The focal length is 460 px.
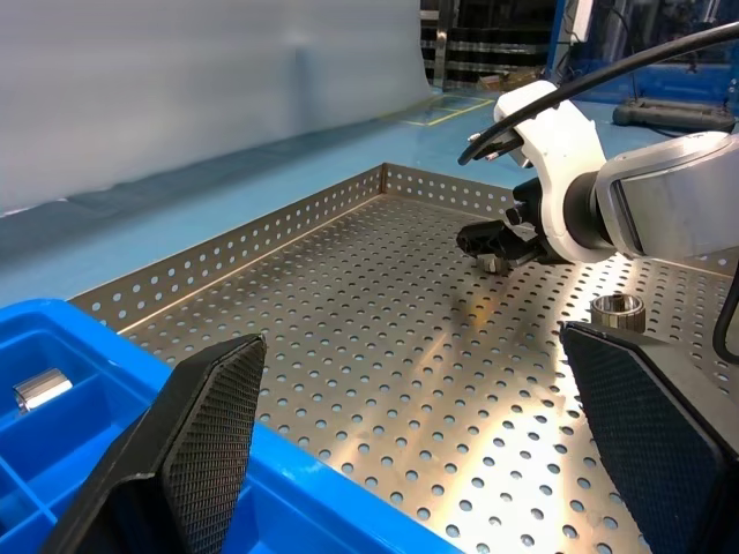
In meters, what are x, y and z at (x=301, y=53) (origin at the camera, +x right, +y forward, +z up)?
(-0.122, 0.797, 0.402)

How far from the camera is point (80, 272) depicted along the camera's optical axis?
16.03 inches

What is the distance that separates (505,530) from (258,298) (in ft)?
0.793

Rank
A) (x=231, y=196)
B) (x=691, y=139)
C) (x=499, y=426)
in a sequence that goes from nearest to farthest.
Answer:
1. (x=691, y=139)
2. (x=499, y=426)
3. (x=231, y=196)

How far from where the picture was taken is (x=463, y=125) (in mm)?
933

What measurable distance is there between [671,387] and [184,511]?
76 mm

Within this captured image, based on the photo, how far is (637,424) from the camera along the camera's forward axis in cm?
7.6

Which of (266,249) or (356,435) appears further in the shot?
(266,249)

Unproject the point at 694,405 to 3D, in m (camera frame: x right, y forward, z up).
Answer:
(0.047, 0.065, -0.018)

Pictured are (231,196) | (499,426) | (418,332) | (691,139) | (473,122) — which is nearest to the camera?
(691,139)

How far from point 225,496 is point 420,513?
0.156 m

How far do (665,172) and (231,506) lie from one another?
22.7cm

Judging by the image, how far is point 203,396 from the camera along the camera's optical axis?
2.90 inches

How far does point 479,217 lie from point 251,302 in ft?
0.924

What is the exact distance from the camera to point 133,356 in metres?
0.217

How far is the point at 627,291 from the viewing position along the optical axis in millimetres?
374

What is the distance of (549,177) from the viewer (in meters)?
0.269

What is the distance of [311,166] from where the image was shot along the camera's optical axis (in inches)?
26.67

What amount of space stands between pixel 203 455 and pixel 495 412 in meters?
0.220

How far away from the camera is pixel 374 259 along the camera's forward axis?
42.0 centimetres

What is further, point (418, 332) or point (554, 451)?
point (418, 332)

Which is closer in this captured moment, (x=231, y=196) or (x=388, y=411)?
(x=388, y=411)

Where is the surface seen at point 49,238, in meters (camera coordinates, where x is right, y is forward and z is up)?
(-0.333, 0.464, 0.044)
